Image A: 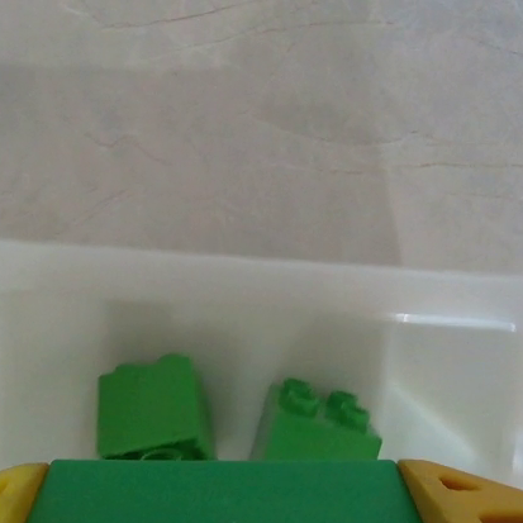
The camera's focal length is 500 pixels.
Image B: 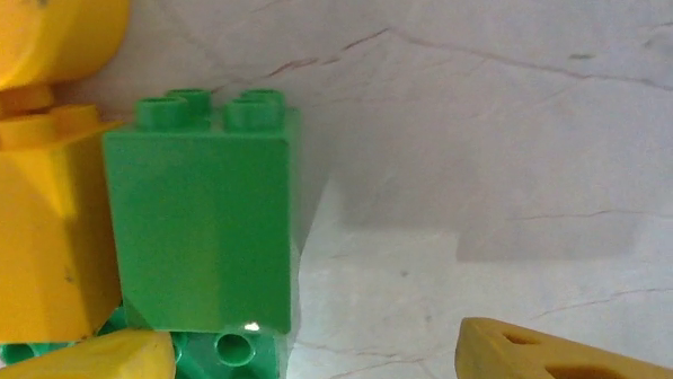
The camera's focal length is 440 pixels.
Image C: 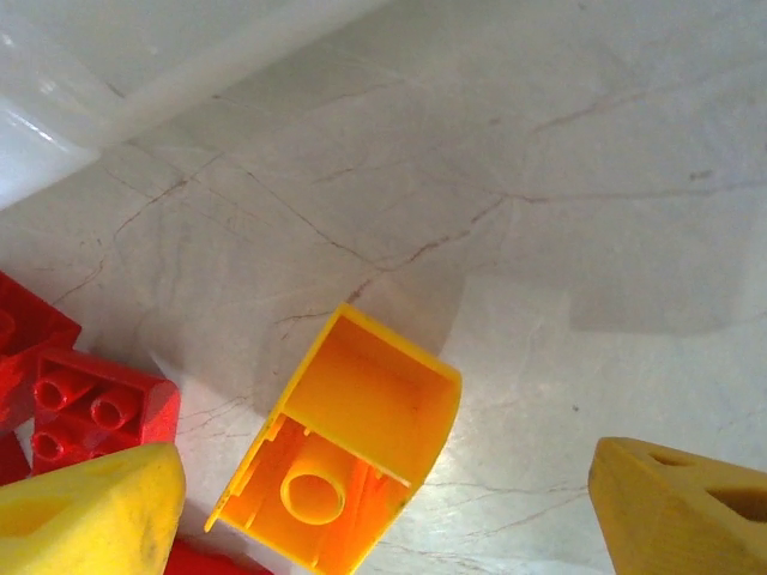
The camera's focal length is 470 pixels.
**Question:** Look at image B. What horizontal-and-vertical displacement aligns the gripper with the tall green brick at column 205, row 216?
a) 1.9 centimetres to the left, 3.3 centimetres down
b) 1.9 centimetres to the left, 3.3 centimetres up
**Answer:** b

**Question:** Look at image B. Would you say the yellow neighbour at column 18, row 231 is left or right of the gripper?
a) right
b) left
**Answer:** b

